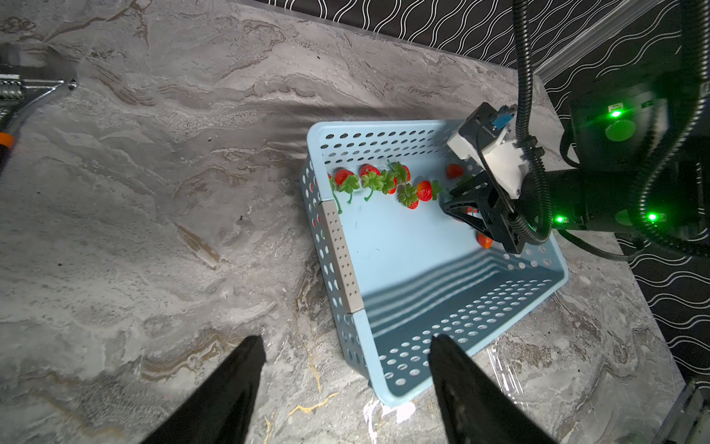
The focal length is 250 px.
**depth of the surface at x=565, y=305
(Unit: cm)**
I'd say 42.0 cm.

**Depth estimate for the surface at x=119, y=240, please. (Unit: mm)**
Roughly 202 mm.

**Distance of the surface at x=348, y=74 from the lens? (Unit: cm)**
Somewhere near 36.9 cm.

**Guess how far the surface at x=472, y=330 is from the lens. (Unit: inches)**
It's about 9.8 in away.

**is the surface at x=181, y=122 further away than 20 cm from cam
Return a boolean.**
True

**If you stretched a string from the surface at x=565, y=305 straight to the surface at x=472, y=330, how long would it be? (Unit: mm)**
Close to 302 mm.

